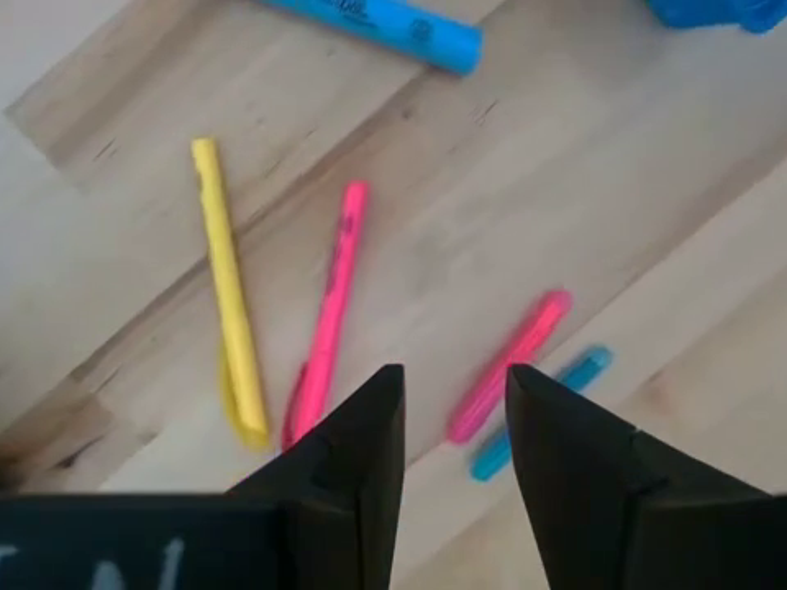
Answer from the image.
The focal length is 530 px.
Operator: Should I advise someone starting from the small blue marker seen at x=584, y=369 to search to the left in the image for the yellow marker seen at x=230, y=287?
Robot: yes
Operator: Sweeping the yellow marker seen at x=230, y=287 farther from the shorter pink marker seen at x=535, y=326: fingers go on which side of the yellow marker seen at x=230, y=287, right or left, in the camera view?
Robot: right
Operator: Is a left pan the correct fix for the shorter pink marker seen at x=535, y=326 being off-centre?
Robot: no
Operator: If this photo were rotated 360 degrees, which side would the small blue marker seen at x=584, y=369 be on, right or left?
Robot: right
